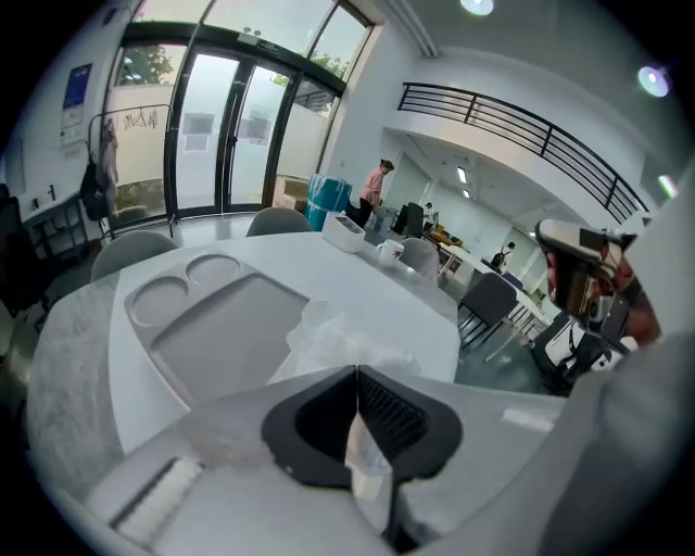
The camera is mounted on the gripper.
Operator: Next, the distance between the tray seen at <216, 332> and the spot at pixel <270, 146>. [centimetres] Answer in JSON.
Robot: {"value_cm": 291.4}
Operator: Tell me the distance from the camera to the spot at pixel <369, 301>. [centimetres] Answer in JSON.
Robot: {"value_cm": 40.1}
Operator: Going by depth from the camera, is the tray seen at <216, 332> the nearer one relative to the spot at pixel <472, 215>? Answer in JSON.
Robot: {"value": true}
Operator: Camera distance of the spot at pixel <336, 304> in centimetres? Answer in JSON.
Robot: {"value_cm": 35.3}
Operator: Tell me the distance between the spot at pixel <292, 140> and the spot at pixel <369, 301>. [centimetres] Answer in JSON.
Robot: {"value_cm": 302.6}
